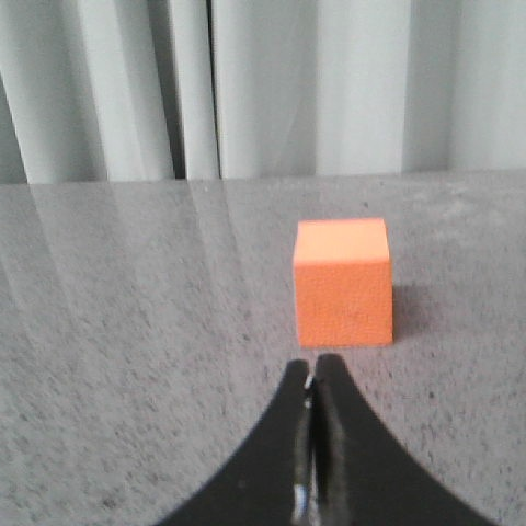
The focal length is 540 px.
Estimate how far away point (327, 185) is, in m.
0.640
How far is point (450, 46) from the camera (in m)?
0.618
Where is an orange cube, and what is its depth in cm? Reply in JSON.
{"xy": [343, 287], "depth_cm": 32.4}
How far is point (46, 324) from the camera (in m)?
0.387
